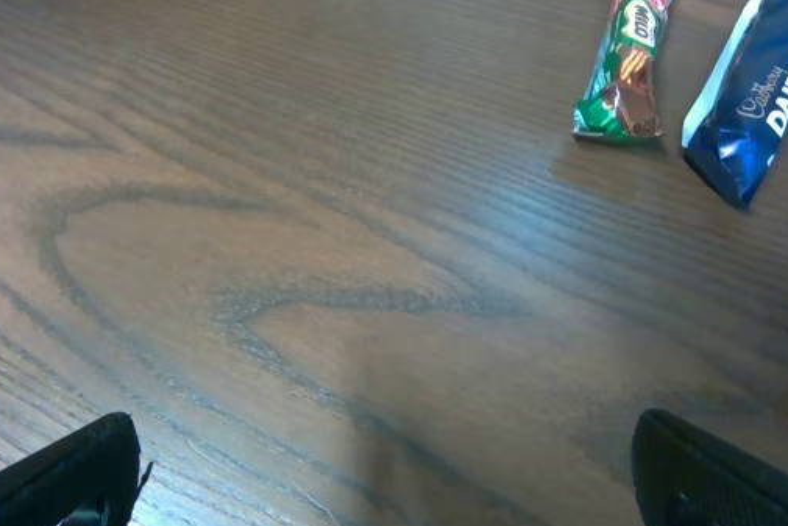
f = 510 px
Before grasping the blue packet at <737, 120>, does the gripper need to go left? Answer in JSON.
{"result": false}
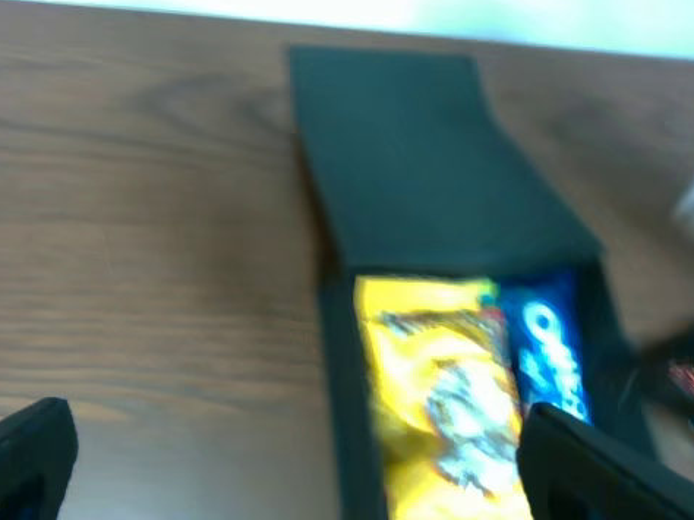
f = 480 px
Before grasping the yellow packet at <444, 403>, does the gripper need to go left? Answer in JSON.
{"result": false}
